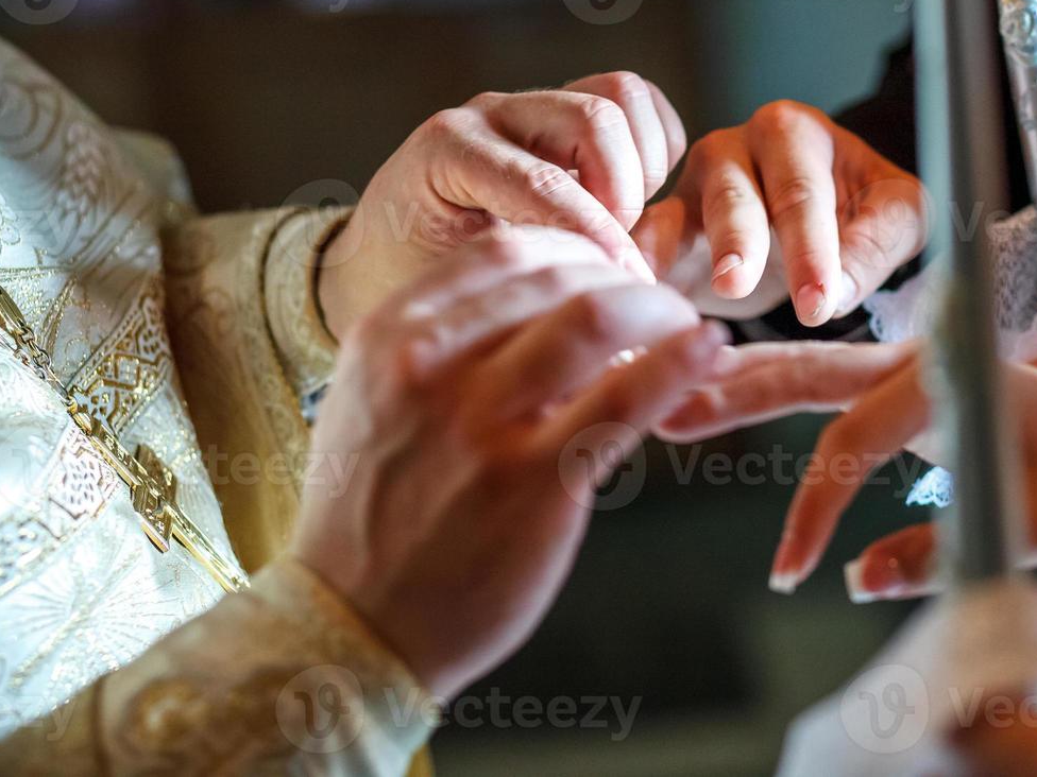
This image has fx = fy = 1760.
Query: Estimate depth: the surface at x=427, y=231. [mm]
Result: 763
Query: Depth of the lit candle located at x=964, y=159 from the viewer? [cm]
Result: 43.3
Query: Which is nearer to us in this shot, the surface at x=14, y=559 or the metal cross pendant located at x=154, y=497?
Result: surface at x=14, y=559
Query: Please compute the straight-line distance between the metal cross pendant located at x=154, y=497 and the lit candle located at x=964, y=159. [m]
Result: 0.386
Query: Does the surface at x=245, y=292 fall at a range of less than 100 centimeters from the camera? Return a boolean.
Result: True
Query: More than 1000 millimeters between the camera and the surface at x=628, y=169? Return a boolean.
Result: False
